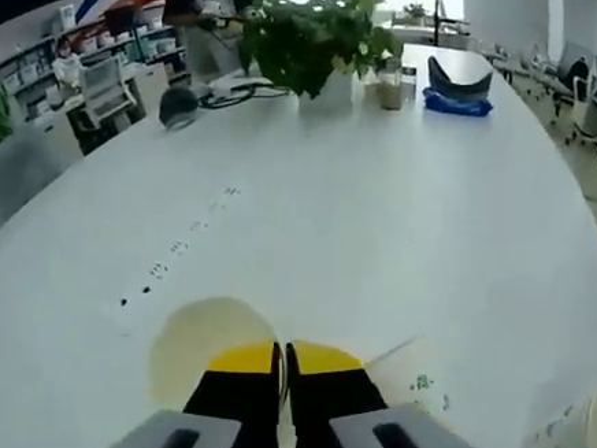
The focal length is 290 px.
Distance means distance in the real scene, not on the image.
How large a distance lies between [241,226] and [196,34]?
3.965 ft

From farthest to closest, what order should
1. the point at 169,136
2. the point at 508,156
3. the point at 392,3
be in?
the point at 392,3 > the point at 169,136 > the point at 508,156

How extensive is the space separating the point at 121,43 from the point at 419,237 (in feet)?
17.18

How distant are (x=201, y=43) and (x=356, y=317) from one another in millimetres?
1360

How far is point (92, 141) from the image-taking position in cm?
212.5

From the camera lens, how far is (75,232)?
1.323 ft

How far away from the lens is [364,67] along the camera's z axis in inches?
24.16

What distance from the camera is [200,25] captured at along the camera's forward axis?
3.367 ft

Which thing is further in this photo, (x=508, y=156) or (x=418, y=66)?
(x=418, y=66)

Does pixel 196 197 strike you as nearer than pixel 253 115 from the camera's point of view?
Yes

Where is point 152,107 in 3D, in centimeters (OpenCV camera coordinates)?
(-146.1, -116.0, 248.3)

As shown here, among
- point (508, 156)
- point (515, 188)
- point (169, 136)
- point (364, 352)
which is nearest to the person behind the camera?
point (364, 352)

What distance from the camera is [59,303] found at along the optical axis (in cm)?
28.9

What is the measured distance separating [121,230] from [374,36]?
618 mm

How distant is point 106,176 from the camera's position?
0.55 m

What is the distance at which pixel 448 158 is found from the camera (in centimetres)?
44.5

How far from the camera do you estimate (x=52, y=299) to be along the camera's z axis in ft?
0.96

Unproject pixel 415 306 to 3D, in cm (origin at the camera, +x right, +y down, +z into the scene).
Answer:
(11.5, 8.1, 26.0)

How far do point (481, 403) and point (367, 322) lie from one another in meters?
0.14

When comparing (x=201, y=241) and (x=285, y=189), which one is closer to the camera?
(x=201, y=241)

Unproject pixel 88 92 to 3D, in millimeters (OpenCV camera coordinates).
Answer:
(-1833, -1129, 1850)

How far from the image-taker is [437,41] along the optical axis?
2.27 meters

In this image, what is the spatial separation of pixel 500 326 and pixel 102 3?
6352 mm
